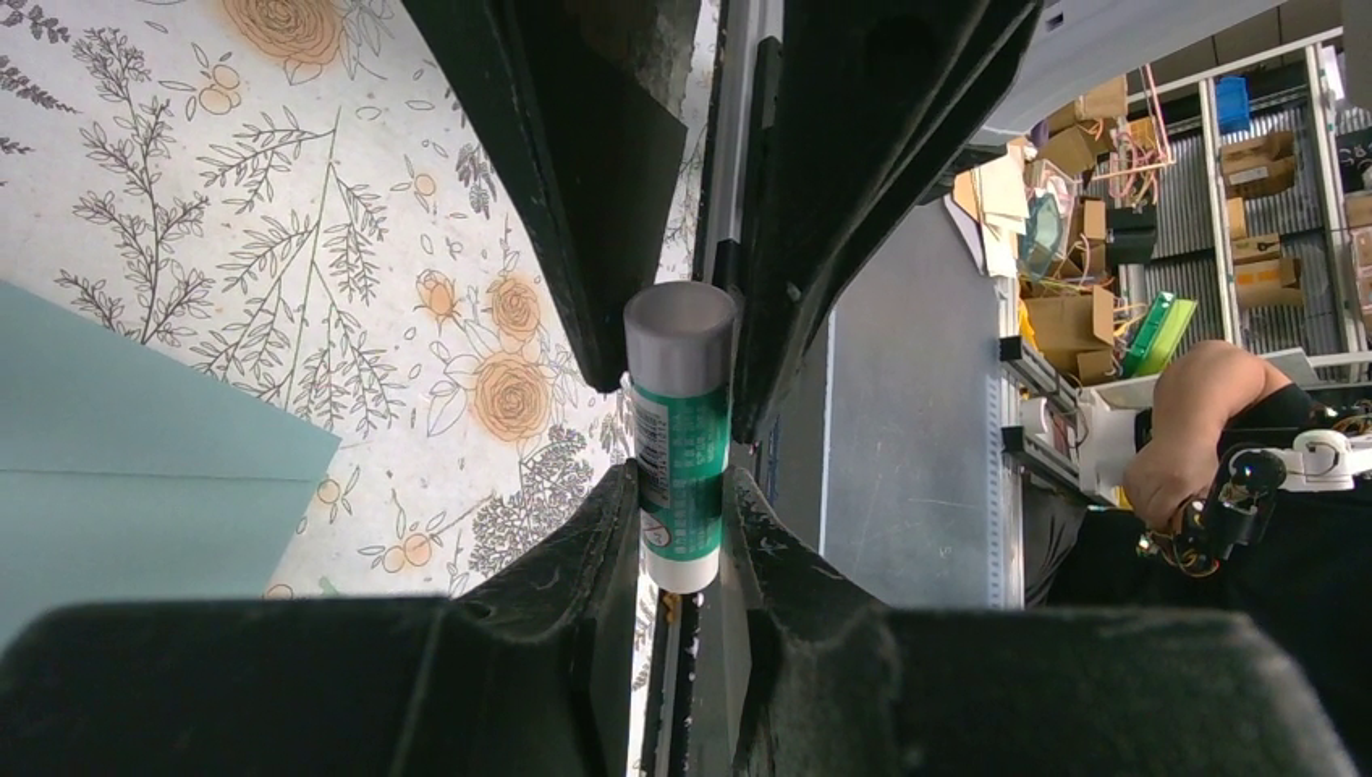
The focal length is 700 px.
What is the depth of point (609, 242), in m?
0.11
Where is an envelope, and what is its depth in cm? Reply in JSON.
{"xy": [159, 470], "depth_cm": 21.4}
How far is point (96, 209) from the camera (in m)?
0.21
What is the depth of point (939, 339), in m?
0.69
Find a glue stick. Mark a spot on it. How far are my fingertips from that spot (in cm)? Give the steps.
Where the fingertips would meet: at (679, 483), depth ≈ 14.9 cm
Glue stick: at (678, 314), depth ≈ 11.9 cm
Ahead = object depth - fingertip depth = 11.9 - 14.9 = -3.0 cm
Right of the fingertips ≈ 0.0 cm
Down from the fingertips ≈ -3.3 cm
Straight-line distance = √(ahead² + right² + down²) = √((-3.0)² + 0.0² + (-3.3)²) = 4.5 cm
